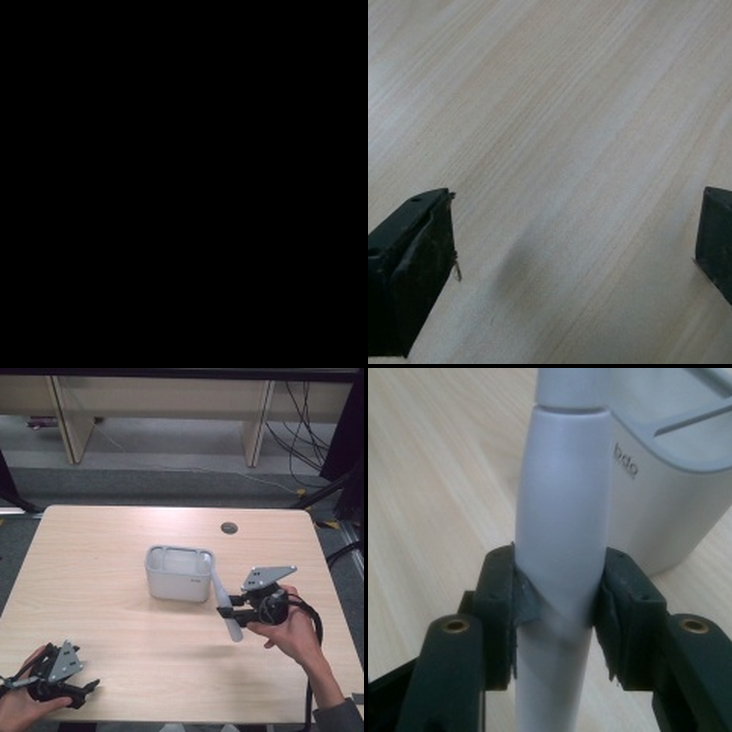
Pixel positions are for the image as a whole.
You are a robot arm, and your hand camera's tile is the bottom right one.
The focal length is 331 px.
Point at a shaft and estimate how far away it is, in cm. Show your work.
Pixel: (560, 543)
Opposite edges: (515, 546), (605, 553)
Apparent span = √((605 − 515)² + (553 − 546)²) = 90 px
Real span ≈ 2.3 cm
Distance from the camera = focal length × real span / apparent span = 331 × 2.3 / 90 = 8.5 cm
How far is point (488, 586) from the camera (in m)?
0.077
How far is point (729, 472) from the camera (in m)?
0.149
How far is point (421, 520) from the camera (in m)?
0.273
